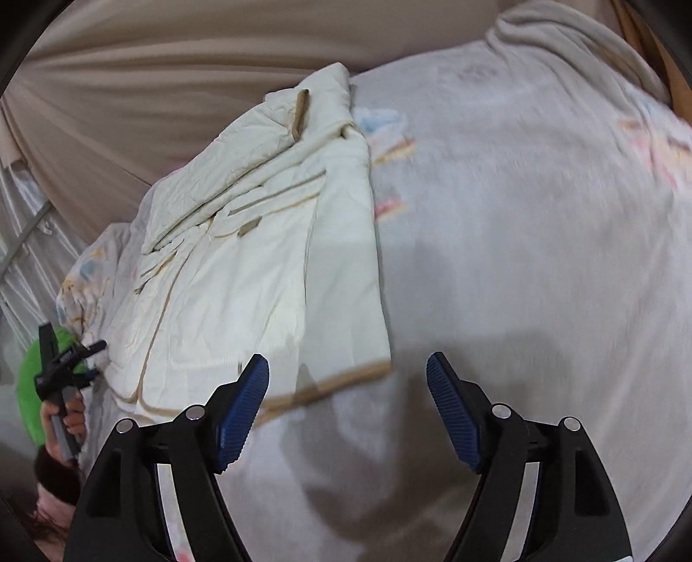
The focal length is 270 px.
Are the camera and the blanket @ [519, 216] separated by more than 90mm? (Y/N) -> Y
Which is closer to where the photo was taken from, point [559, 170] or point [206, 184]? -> Point [559, 170]
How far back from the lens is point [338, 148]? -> 267mm
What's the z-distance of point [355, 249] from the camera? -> 178mm
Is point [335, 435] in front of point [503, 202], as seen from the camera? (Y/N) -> Y
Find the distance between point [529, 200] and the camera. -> 155mm
